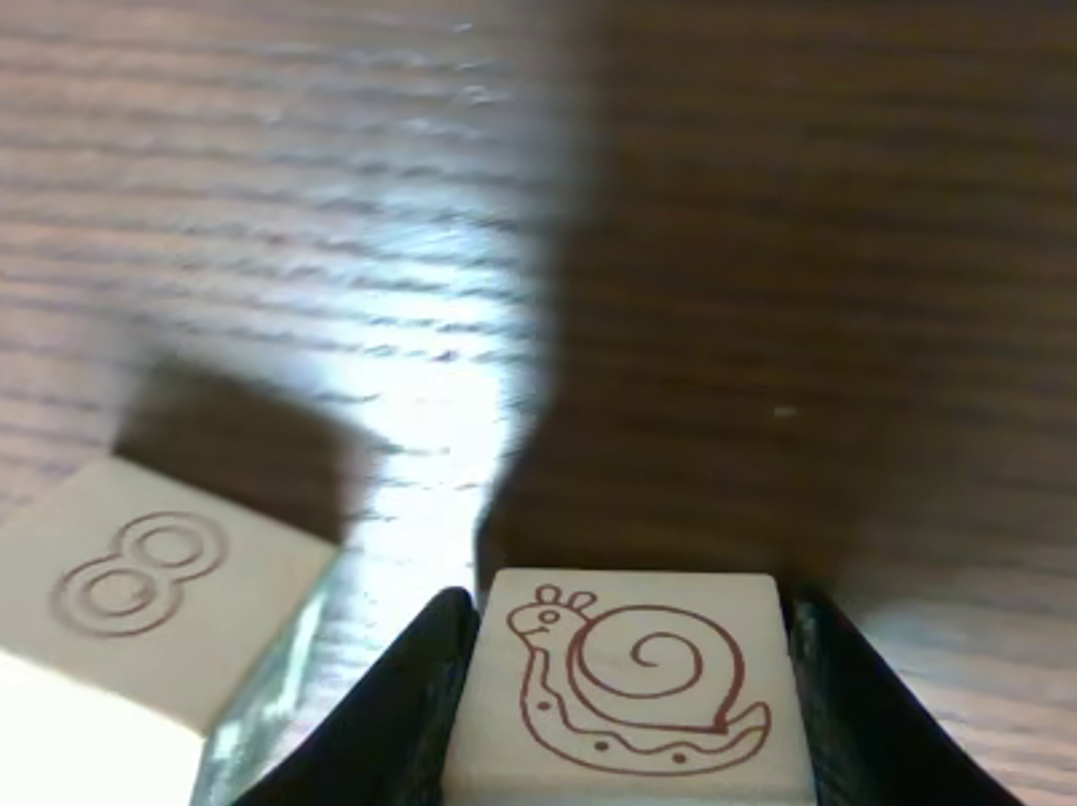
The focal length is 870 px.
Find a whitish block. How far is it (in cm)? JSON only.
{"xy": [630, 729], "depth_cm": 7.3}
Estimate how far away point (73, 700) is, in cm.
7.5
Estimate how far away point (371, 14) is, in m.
0.080
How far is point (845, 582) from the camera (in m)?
0.093
